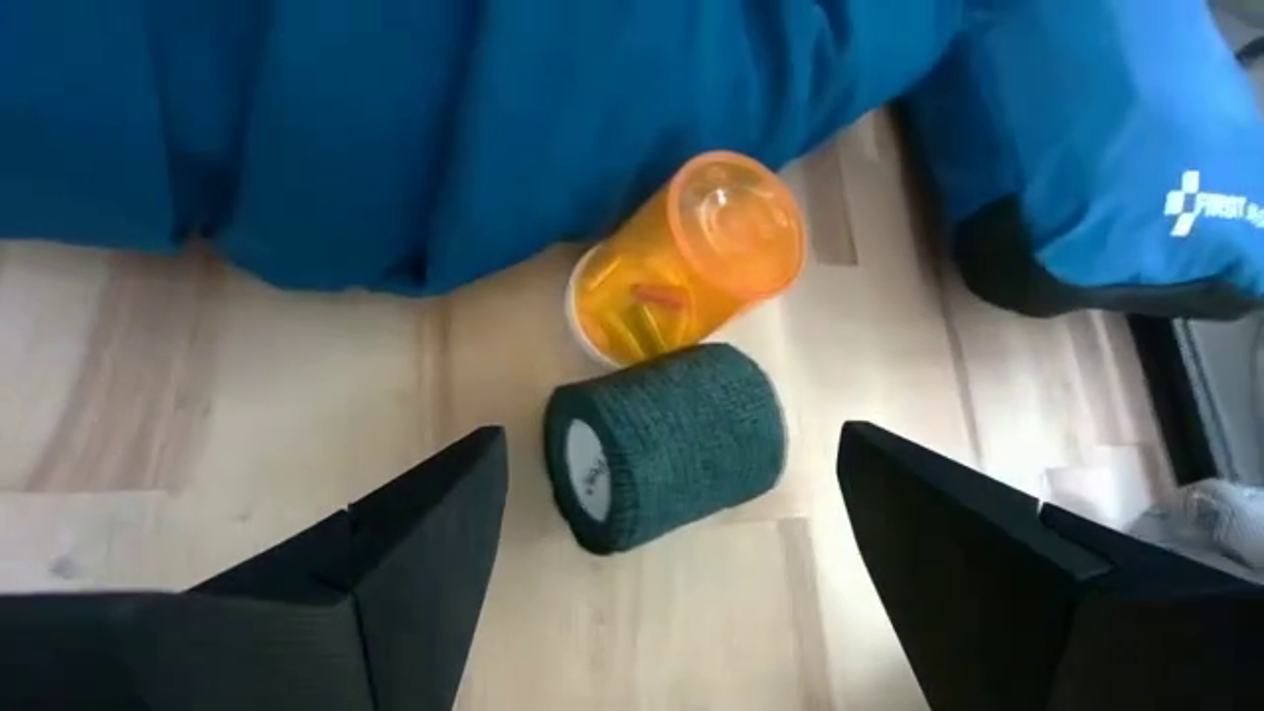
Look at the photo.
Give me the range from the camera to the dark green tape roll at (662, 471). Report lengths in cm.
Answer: 14.9 cm.
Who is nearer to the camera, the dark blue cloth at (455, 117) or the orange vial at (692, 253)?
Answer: The dark blue cloth.
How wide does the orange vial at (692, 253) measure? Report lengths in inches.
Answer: 1.4 in.
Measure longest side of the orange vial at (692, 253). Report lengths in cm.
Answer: 7.3 cm.
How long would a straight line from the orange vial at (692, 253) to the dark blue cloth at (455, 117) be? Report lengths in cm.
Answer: 5.8 cm.
